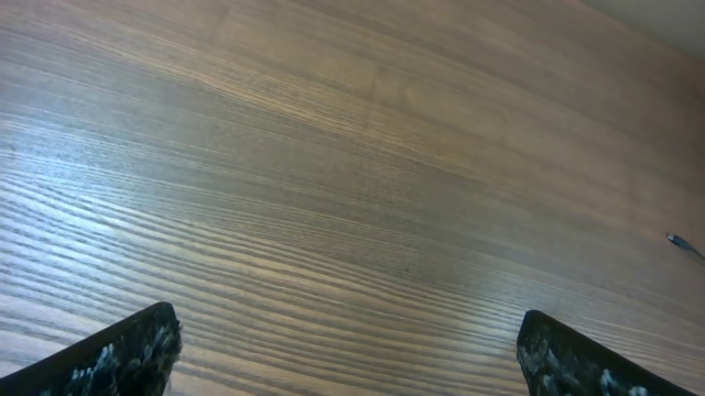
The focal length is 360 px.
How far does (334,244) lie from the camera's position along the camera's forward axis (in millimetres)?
313

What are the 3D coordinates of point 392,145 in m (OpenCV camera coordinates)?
(0.040, -0.054, 0.364)

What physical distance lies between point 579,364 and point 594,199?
444mm

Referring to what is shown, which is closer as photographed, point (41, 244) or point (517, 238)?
point (41, 244)

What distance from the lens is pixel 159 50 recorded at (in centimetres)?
31.5

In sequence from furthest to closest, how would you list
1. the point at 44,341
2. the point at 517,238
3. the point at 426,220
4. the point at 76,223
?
the point at 517,238 > the point at 426,220 > the point at 76,223 > the point at 44,341

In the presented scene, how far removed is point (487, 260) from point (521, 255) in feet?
0.148

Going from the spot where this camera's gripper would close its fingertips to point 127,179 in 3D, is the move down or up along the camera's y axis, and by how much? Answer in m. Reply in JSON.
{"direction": "up", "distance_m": 0.049}

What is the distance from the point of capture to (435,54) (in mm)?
424

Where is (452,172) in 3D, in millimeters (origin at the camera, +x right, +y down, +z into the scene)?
(105, -28, 378)

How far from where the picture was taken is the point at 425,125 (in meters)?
0.386

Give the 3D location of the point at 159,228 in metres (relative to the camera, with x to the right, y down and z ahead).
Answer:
(-0.148, 0.022, 0.271)

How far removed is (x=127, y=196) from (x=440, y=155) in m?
0.289

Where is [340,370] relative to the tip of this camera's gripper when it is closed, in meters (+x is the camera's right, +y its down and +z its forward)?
(-0.009, 0.103, 0.188)

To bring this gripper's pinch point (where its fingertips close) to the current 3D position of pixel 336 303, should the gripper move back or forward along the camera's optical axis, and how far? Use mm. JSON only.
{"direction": "forward", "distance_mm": 203}

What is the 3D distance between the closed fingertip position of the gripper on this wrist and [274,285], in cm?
20.4

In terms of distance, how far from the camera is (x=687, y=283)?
1.461ft

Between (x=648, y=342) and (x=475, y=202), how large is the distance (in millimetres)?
255

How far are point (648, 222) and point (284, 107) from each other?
476 mm

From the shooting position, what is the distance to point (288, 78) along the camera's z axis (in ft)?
1.143

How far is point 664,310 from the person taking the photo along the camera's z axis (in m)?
0.418

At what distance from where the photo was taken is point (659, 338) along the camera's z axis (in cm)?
40.2

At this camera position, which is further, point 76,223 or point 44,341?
point 76,223

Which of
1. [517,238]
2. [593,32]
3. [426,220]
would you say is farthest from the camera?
[593,32]

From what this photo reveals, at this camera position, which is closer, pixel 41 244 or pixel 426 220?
pixel 41 244

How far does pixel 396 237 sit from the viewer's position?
0.334 metres

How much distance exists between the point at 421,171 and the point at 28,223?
322 millimetres
